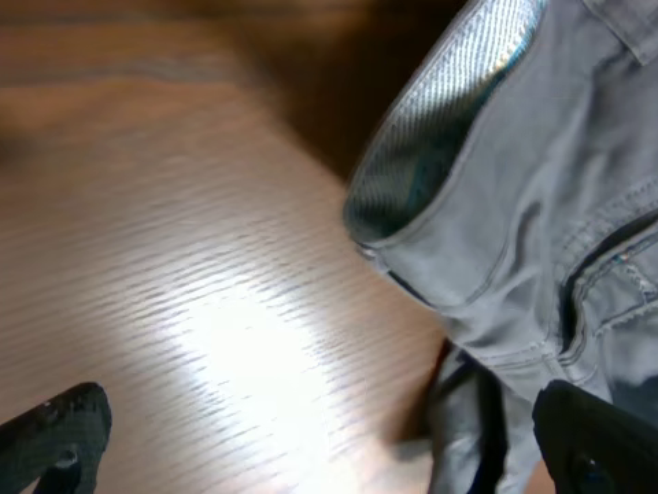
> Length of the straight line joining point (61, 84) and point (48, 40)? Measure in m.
About 0.012 meters.
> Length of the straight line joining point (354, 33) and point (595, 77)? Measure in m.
About 0.101 meters.
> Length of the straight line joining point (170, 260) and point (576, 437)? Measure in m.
About 0.131 meters.
